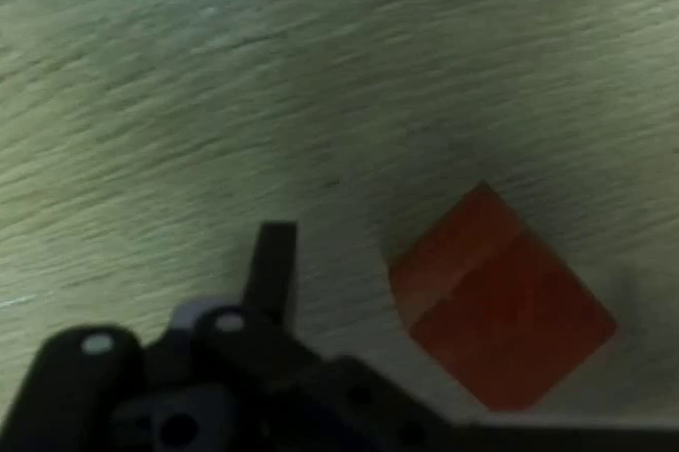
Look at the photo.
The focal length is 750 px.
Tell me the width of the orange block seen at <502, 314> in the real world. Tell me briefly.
The width of the orange block seen at <502, 314> is 3.8 cm.
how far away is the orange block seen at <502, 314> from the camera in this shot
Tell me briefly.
The camera is separated from the orange block seen at <502, 314> by 18.0 cm.
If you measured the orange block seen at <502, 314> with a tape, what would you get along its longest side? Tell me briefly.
The estimated length of the orange block seen at <502, 314> is 5.4 cm.
